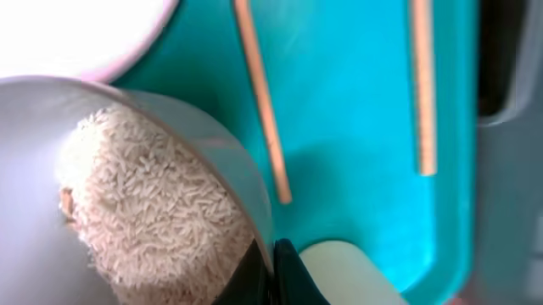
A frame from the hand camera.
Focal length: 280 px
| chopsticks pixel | (264, 111) |
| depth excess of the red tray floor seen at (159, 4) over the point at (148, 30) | not in this picture |
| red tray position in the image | no red tray in view |
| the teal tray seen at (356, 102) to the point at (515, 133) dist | 8 cm |
